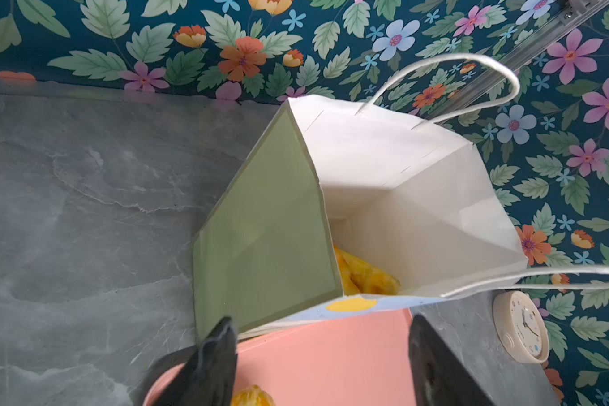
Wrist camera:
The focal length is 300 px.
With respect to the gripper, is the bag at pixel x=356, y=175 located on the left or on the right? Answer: Right
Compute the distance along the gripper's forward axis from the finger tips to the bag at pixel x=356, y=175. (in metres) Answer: 0.223 meters
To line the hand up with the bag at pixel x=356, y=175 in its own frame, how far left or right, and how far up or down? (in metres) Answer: 0.037 meters to the right, then 0.072 meters down
